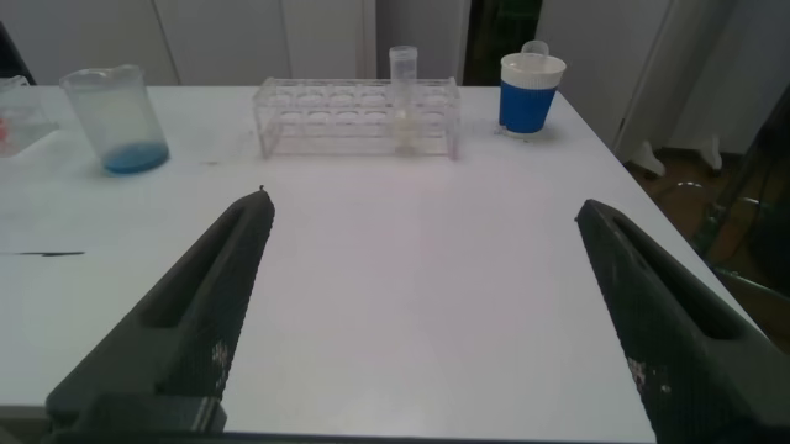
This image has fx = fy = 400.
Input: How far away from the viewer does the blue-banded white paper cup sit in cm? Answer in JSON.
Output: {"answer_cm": 48.9}
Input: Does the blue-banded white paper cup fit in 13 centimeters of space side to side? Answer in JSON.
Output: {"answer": true}
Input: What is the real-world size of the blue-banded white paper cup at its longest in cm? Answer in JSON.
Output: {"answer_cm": 11.7}
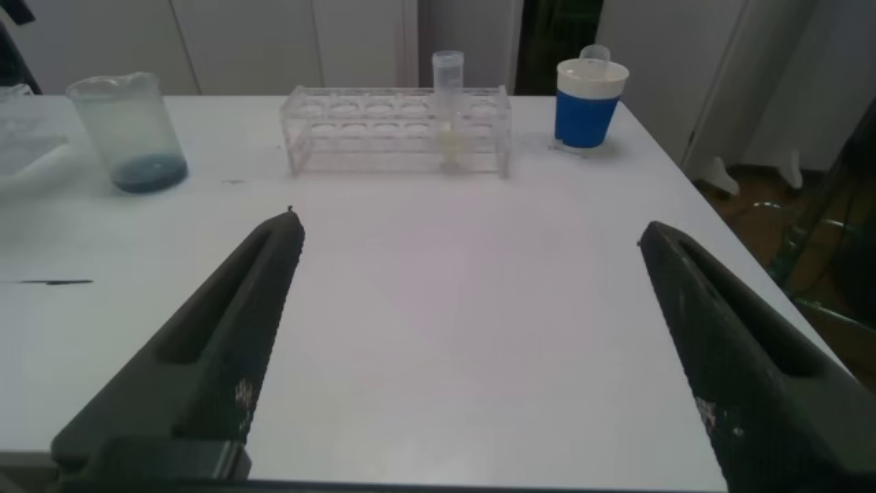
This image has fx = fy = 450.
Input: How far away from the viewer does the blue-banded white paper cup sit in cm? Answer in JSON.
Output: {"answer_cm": 48.0}
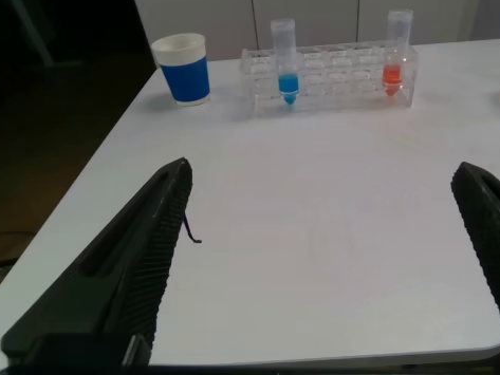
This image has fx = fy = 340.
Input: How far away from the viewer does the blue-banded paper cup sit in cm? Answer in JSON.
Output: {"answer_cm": 47.5}
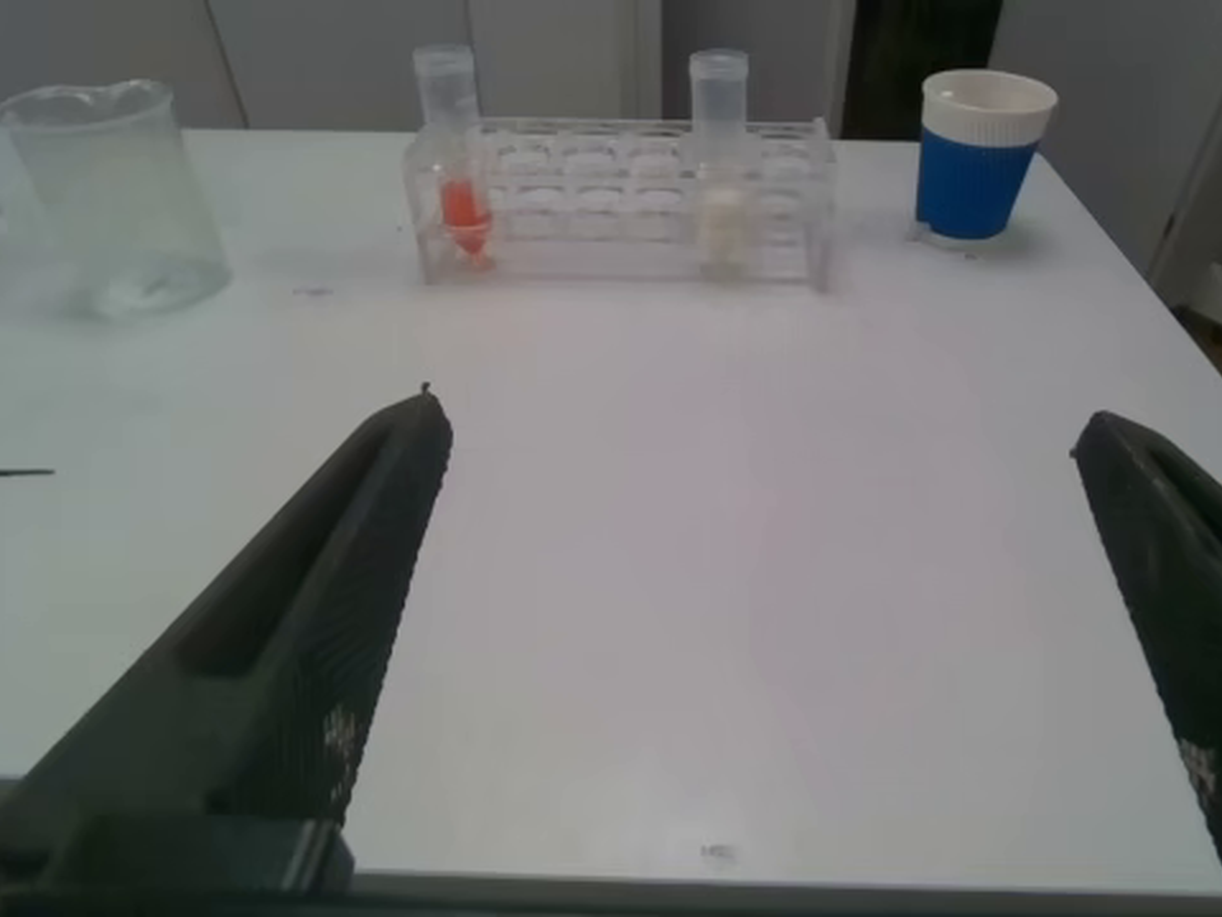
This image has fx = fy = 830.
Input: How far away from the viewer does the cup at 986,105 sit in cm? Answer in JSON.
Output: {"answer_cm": 49.5}
